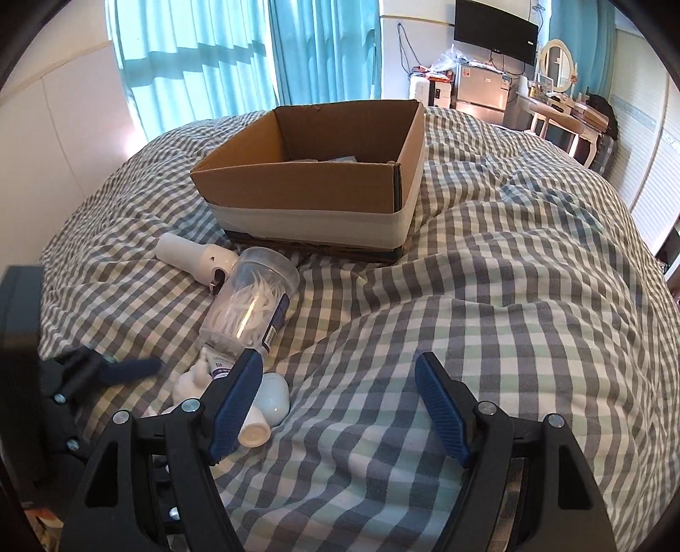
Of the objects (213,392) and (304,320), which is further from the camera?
(304,320)

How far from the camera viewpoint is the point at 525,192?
0.849ft

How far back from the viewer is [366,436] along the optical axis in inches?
3.97

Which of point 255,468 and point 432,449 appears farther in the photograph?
point 255,468

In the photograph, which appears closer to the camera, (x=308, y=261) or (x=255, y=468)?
(x=255, y=468)

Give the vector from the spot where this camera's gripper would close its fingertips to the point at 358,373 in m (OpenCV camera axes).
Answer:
(0.010, 0.017, 0.024)

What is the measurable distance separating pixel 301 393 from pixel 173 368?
0.11 meters

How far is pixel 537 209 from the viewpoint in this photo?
9.05 inches

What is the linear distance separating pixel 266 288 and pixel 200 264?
0.08m

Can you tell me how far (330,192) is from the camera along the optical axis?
0.20 meters

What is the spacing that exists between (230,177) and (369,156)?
0.704ft

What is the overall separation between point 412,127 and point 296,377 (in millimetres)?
240

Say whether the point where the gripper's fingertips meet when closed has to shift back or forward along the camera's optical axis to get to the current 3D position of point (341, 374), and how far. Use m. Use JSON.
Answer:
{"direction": "forward", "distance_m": 0.033}

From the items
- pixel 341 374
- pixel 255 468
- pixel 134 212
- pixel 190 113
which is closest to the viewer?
pixel 255 468

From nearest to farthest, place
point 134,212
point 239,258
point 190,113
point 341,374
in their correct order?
point 341,374
point 239,258
point 134,212
point 190,113

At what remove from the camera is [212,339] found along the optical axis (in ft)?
0.62

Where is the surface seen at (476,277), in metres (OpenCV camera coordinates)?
(0.098, -0.006, 0.171)

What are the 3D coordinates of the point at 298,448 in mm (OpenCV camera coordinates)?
(-20, 80, 110)

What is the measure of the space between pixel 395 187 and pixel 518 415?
16.2 centimetres

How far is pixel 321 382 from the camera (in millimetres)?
166

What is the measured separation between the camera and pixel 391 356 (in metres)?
0.15

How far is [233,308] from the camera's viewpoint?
0.20m

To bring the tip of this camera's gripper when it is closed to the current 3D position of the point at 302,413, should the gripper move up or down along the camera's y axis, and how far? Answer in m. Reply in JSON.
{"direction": "down", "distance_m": 0.039}

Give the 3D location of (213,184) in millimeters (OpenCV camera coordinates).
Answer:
(-127, -102, 230)

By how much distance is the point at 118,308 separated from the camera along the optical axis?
17.4 centimetres

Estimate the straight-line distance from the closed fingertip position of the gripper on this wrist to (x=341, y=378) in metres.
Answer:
0.04

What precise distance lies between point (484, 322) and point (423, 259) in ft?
0.25
